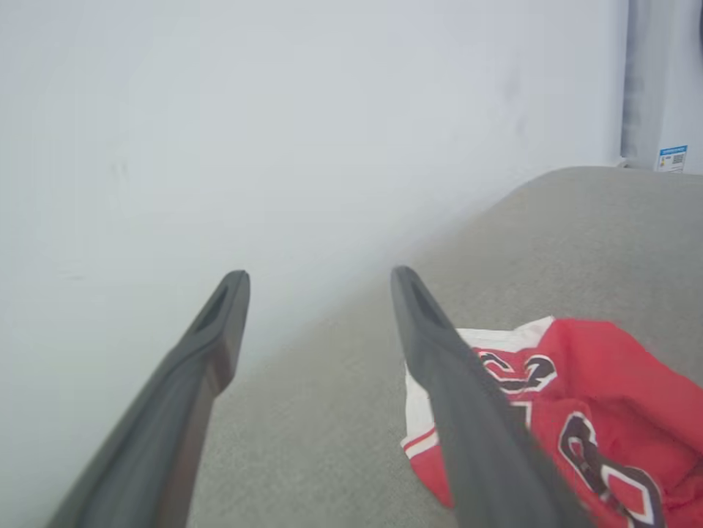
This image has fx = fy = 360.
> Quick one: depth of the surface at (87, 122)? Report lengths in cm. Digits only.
37.0
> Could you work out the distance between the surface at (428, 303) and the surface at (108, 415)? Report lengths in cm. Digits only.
55.5
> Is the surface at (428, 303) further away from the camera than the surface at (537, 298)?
No.
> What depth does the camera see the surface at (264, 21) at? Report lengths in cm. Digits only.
43.1
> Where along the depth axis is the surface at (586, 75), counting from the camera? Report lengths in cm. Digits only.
80.0
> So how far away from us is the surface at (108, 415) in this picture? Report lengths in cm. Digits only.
47.5
